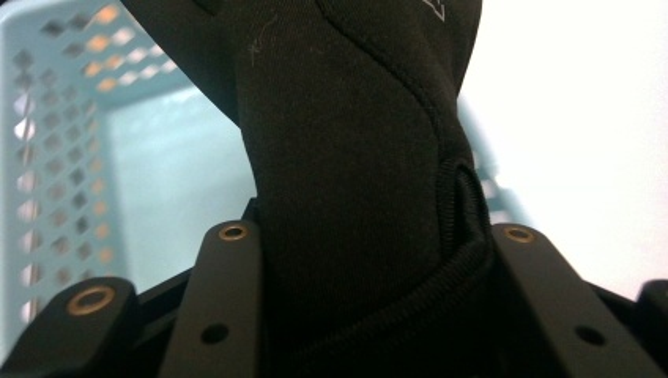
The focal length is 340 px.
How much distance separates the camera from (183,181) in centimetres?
23.2

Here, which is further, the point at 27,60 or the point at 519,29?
the point at 519,29

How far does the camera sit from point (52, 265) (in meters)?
0.165

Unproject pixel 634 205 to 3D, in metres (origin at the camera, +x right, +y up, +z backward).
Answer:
(0.197, -0.011, -0.220)

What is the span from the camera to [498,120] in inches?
9.57

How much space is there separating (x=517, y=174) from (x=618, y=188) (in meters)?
0.066

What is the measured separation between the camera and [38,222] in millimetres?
165

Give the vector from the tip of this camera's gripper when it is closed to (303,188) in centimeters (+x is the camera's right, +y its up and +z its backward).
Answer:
(-1.7, 0.7, 4.0)

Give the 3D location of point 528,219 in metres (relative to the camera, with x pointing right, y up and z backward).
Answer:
(0.126, -0.020, -0.218)

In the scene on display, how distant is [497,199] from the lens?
0.731 ft

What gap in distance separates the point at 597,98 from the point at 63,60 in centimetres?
36.6

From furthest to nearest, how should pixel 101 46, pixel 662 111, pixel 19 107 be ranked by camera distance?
pixel 662 111
pixel 101 46
pixel 19 107

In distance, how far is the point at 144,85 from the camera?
245mm

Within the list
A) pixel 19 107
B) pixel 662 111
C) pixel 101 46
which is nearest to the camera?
pixel 19 107

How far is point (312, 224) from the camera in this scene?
7.1cm

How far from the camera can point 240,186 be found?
23.0 cm

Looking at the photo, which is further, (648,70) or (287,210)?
(648,70)

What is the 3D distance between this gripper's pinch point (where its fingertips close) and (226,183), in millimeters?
145

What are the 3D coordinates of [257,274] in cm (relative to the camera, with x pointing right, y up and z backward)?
(-1.4, -1.7, -6.5)

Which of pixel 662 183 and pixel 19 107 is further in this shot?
pixel 662 183

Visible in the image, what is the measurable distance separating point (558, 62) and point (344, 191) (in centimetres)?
27.3

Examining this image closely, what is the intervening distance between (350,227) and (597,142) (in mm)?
249

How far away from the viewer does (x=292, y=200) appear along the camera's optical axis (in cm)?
7.3

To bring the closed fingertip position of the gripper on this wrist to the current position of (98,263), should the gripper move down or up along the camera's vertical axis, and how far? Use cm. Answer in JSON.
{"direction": "down", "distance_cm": 3.7}

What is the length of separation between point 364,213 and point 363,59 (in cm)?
3.4

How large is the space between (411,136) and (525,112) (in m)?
0.214

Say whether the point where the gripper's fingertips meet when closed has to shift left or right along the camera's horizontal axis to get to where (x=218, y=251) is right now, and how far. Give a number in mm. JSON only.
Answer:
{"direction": "left", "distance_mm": 35}
